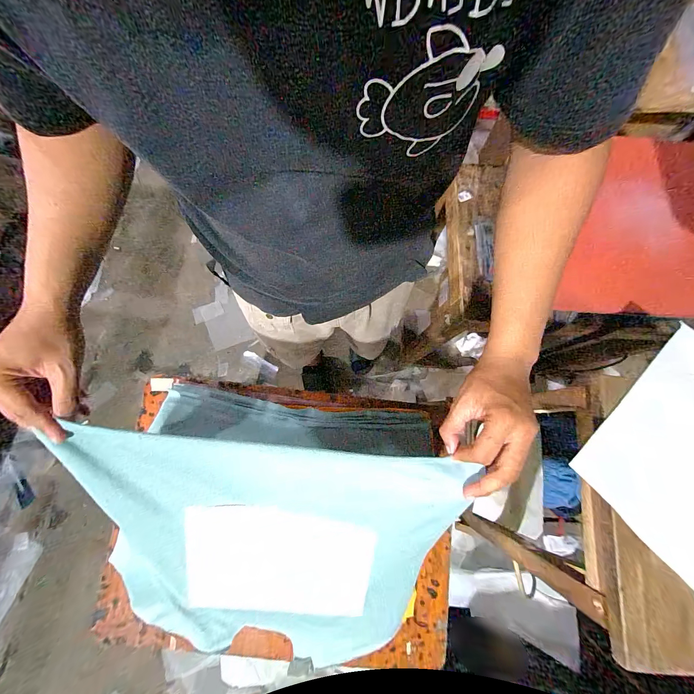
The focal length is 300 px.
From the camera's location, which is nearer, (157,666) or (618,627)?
(618,627)

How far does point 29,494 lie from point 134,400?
0.606 m

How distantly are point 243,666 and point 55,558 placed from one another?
861 millimetres

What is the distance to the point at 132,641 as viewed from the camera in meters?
0.512

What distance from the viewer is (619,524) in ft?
1.092

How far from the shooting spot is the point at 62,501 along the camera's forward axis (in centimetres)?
121.7

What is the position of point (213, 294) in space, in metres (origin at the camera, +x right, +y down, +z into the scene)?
(-0.644, -0.253, 1.452)

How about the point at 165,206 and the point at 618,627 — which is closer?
the point at 618,627

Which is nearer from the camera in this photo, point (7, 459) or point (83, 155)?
point (83, 155)

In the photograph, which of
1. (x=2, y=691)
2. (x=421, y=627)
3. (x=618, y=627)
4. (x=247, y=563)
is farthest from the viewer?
(x=2, y=691)

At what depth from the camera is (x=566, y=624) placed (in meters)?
1.018

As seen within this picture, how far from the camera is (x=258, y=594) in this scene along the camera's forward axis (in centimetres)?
45.5

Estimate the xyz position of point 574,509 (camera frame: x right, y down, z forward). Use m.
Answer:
(0.491, 0.350, 0.651)

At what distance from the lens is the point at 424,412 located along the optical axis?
0.566 meters

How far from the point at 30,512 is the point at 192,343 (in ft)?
2.794

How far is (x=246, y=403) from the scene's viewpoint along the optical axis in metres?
0.555

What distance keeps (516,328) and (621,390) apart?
16.5cm

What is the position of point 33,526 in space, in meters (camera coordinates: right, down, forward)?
(-1.195, 0.684, 1.150)

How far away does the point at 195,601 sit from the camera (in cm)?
44.5

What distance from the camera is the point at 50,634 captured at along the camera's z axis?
3.982ft

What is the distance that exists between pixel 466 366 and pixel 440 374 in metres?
0.110

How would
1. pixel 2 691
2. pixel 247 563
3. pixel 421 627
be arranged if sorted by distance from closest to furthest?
1. pixel 247 563
2. pixel 421 627
3. pixel 2 691

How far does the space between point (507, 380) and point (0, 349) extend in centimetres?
51.1
